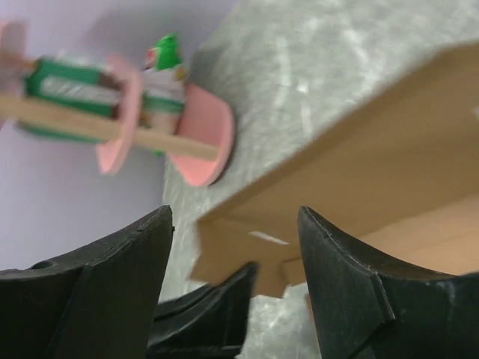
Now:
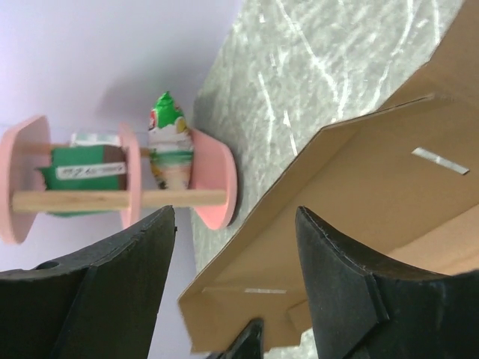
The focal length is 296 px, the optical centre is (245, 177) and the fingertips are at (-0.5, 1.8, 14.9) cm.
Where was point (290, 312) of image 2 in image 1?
[283, 265]
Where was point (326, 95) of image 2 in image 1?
[354, 68]
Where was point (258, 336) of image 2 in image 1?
[251, 279]
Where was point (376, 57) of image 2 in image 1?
[419, 40]
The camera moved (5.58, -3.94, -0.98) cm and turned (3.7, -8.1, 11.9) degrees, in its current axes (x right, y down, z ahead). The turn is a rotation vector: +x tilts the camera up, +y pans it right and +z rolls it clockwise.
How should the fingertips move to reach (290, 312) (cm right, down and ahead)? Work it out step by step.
Same point in image 1: (283, 265)
Lens distortion: small
With the camera's turn undone = (283, 265) rotated by (-3.7, 8.1, -11.9) degrees = (348, 275)
Parallax in x = 348 - 290 = 58 px
Pixels from centre = 348 - 245 = 103 px
Depth = (focal length · move right - pixels from centre · move ahead) / parallax = (296 · 5.58 - 103 · (-0.98)) / 58 = (1651.68 - (-100.94)) / 58 = 1752.62 / 58 = 30.2 cm
Right of the camera = (x - centre x) · depth / focal length = (290 - 245) · 30.2 / 296 = 4.6 cm
Down from the camera = (y - centre y) · depth / focal length = (312 - 177) · 30.2 / 296 = 13.8 cm
Offset = (right, down, depth) - fingertips = (4.6, 13.8, 30.2) - (-0.5, 1.8, 14.9) = (5.1, 12.0, 15.3) cm
Would closing now pinch that exact spot? no
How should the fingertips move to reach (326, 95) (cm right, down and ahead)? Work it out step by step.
Same point in image 1: (354, 68)
Lens distortion: small
With the camera's turn undone = (354, 68) rotated by (-3.7, 8.1, -11.9) degrees = (376, 58)
Parallax in x = 376 - 326 = 50 px
Pixels from centre = 376 - 245 = 131 px
Depth = (focal length · move right - pixels from centre · move ahead) / parallax = (296 · 5.58 - 131 · (-0.98)) / 50 = (1651.68 - (-128.38)) / 50 = 1780.06 / 50 = 35.6 cm
Right of the camera ≈ 9.9 cm
Down from the camera ≈ -10.0 cm
Offset = (right, down, depth) - fingertips = (9.9, -10.0, 35.6) - (-0.5, 1.8, 14.9) = (10.4, -11.8, 20.7) cm
Would closing now pinch that exact spot? no
